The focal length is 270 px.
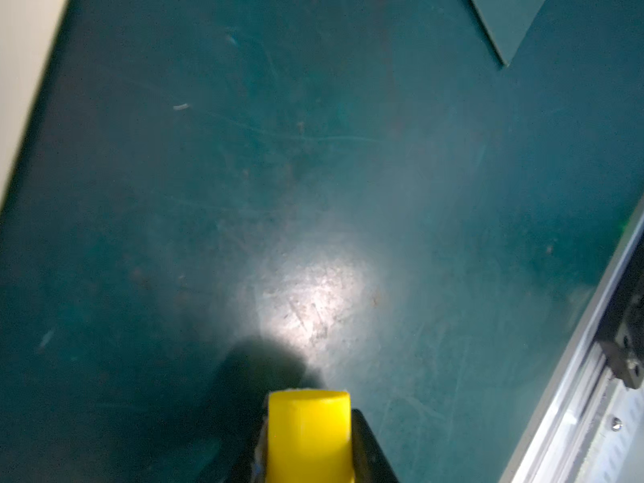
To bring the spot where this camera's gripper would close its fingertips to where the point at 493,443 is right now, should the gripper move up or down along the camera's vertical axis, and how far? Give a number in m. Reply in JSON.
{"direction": "down", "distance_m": 0.051}

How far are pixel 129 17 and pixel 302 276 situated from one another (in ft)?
0.278

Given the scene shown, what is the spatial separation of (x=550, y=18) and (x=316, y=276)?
188mm

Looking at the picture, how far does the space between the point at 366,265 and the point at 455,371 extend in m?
0.076

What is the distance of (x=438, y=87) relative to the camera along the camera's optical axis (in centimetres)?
12.5

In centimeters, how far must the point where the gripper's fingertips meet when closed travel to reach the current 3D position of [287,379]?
1.3

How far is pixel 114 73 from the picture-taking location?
0.072 meters

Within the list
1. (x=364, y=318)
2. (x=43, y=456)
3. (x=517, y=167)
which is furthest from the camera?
(x=517, y=167)

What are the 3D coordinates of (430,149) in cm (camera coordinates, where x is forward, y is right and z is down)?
(12.4, 4.8, -3.7)

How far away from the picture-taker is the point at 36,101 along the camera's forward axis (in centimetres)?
6.5

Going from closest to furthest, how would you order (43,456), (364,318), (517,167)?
(43,456), (364,318), (517,167)

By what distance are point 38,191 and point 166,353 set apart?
51 millimetres

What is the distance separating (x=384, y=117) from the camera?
112mm

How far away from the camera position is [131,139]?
7.4cm

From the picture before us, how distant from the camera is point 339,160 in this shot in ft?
0.339

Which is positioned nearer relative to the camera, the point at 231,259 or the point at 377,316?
the point at 231,259

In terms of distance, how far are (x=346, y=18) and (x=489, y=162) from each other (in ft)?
0.304

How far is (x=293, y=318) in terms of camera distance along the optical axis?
0.095 m

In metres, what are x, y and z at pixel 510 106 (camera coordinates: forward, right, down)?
(0.148, 0.097, -0.064)

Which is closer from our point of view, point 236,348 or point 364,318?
point 236,348

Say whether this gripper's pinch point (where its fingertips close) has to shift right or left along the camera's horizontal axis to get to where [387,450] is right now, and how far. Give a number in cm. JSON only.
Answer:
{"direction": "right", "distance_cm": 3.3}

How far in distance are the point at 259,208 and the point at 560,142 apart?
0.186 m

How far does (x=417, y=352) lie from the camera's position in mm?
123

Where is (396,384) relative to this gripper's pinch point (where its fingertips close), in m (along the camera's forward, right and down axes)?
(0.026, 0.037, 0.003)

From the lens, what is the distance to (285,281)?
94mm

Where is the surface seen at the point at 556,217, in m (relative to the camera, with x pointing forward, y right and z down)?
(0.171, 0.141, -0.013)

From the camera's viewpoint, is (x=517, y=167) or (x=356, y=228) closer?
(x=356, y=228)
